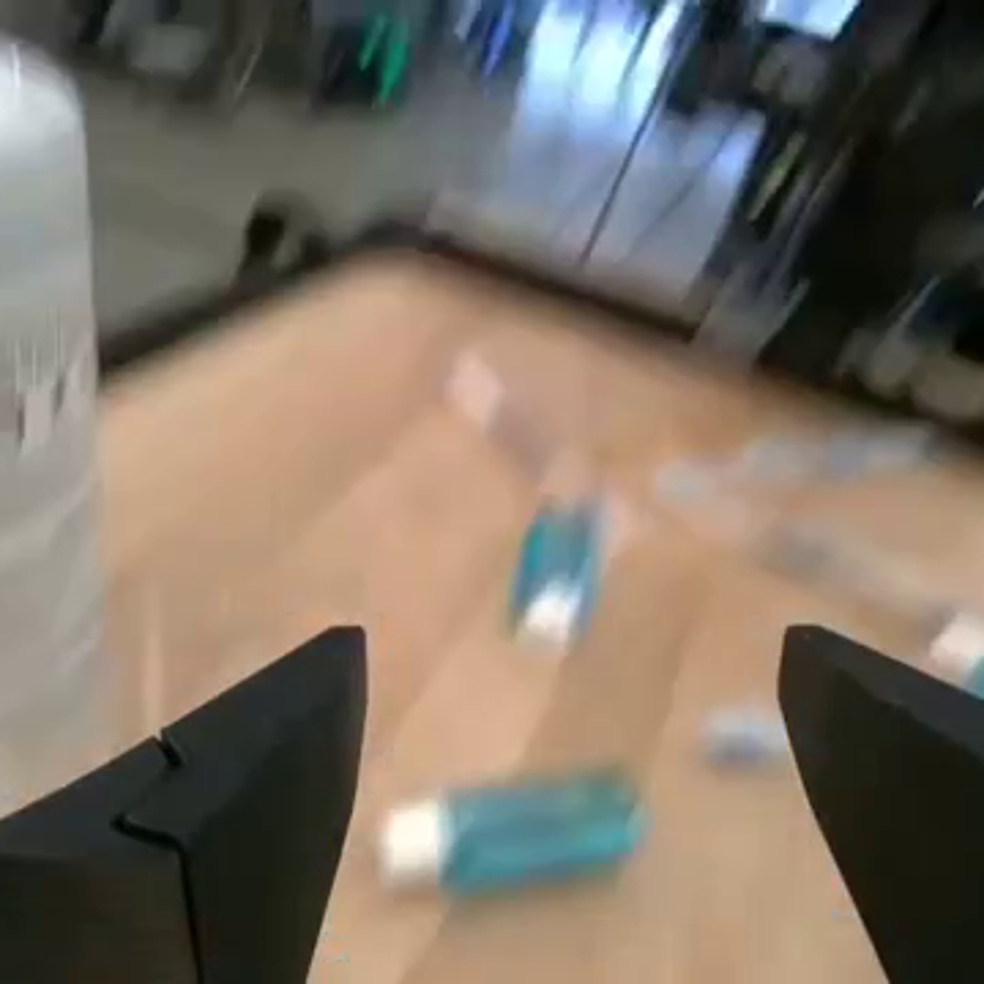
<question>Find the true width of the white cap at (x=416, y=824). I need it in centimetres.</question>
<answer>My estimate is 2.2 centimetres.</answer>
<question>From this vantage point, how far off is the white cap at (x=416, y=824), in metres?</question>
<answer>About 0.284 metres from the camera.</answer>
